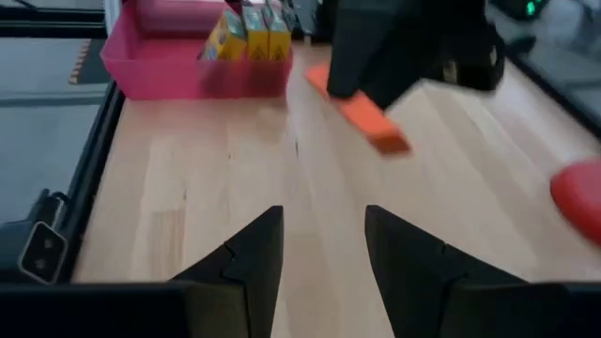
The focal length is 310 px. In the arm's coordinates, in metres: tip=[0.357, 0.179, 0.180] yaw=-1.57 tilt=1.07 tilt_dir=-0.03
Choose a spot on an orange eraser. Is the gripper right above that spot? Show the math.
Orange eraser: at (358, 108)
Where the gripper would land: below the image
Offset right in the image ≈ 0.015 m
Offset up in the image ≈ 0.054 m
Image right, in the arm's axes = (cos(yaw), sin(yaw)) = (cos(-1.57), sin(-1.57)) = (0.001, -1.000)
Image up, in the arm's axes = (-sin(yaw), cos(yaw)) = (1.000, 0.001)
Move = offset right × image right + offset up × image up = 0.015 × (0.001, -1.000) + 0.054 × (1.000, 0.001) = (0.054, -0.015) m
Goal = tip + move = (0.357, 0.179) + (0.054, -0.015) = (0.411, 0.164) m
Distance to move = √(0.054² + (-0.015)²) = 0.056 m
Lined up (within 0.02 m)? 0.056 ≥ 0.02, so no
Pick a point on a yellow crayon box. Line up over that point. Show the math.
Yellow crayon box: at (226, 42)
Where the gripper would land: below the image
Offset right in the image ≈ -0.104 m
Offset up in the image ≈ 0.335 m
Image right, in the arm's axes = (cos(yaw), sin(yaw)) = (cos(-1.57), sin(-1.57)) = (0.001, -1.000)
Image up, in the arm's axes = (-sin(yaw), cos(yaw)) = (1.000, 0.001)
Move = offset right × image right + offset up × image up = -0.104 × (0.001, -1.000) + 0.335 × (1.000, 0.001) = (0.335, 0.104) m
Goal = tip + move = (0.357, 0.179) + (0.335, 0.104) = (0.692, 0.283) m
Distance to move = √(0.335² + 0.104²) = 0.351 m
Already lined up (within 0.02 m)? 0.351 ≥ 0.02, so no
